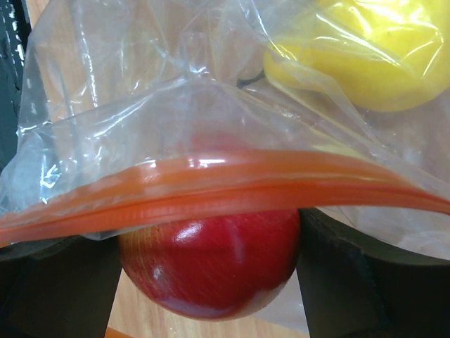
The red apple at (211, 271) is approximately 4 centimeters in width.
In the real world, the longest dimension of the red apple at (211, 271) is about 6 centimeters.
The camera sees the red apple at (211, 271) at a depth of 9 centimeters.
